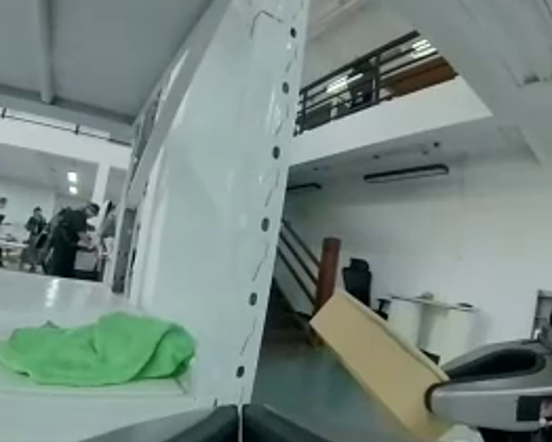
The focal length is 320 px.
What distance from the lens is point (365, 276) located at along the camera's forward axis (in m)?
4.50

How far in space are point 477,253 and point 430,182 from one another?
111.2 cm

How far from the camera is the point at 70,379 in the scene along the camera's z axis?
0.18 meters

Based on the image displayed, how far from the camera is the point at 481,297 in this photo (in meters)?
3.39

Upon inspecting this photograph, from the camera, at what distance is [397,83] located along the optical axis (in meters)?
3.74

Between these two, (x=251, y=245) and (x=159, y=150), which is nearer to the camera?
(x=251, y=245)

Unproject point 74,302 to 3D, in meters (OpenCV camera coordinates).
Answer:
(-0.340, 0.134, 0.462)

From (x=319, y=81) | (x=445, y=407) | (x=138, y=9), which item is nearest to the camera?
(x=445, y=407)

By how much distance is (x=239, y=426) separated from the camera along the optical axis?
3.68 inches

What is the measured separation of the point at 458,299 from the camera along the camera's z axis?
11.741ft

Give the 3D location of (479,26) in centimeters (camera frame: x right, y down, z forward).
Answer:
(137.2, -130.9, 183.2)

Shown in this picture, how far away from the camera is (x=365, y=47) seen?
4.09m

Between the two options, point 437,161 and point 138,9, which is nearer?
point 138,9

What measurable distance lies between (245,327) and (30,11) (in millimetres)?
516

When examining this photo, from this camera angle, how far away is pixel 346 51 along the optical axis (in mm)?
4314

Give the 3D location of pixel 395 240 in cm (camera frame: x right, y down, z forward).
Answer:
(165.5, 25.9, 434.8)

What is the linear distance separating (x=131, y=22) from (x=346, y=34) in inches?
185.67

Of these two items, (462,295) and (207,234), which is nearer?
(207,234)

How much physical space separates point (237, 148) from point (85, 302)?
0.44 m

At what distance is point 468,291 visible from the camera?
3.50m

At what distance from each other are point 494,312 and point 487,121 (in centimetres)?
208.2

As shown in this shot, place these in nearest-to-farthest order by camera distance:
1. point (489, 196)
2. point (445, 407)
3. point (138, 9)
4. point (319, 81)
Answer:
1. point (445, 407)
2. point (138, 9)
3. point (489, 196)
4. point (319, 81)

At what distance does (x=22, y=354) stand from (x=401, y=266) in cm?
447.6
